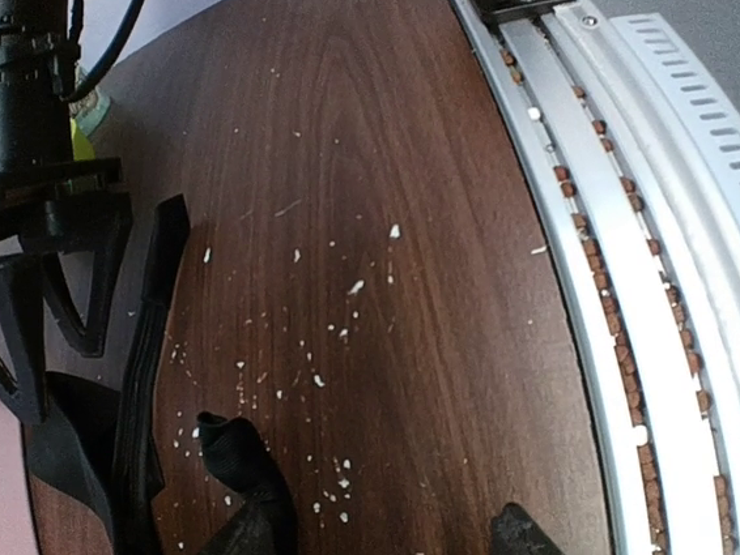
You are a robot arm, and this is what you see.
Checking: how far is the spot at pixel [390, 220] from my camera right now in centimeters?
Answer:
21.7 centimetres
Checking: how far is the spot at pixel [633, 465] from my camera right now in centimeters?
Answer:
13.5 centimetres
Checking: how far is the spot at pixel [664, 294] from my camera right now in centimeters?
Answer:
15.6 centimetres
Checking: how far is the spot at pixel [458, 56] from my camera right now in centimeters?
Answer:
25.1 centimetres
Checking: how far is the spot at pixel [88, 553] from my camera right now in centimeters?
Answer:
19.9 centimetres
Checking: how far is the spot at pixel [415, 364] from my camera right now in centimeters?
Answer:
18.3 centimetres
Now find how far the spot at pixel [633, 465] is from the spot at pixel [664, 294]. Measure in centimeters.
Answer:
7.1 centimetres
